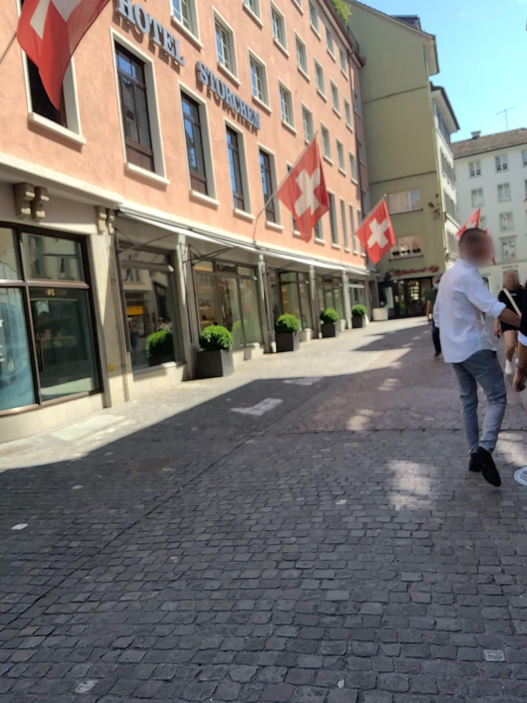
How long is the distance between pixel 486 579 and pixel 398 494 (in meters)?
1.30

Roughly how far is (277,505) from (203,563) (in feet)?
3.01

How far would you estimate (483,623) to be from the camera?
234cm

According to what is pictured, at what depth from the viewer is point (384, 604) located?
100 inches

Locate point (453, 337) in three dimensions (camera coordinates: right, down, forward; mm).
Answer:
(1308, -81, 4098)

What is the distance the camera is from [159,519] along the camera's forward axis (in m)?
4.02

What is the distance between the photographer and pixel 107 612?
277cm

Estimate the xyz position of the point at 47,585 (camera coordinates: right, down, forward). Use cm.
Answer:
(-117, 127, 317)

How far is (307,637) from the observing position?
7.68 feet

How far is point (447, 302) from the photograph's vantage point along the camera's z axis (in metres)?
4.11

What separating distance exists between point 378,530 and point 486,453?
1.19 meters

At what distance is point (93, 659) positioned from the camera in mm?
2385

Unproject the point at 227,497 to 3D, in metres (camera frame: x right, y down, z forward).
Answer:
(-0.27, 1.08, 4.31)

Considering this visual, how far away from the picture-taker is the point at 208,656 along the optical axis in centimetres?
229

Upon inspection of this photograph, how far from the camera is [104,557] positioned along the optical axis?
346 cm

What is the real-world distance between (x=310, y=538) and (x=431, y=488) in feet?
3.60
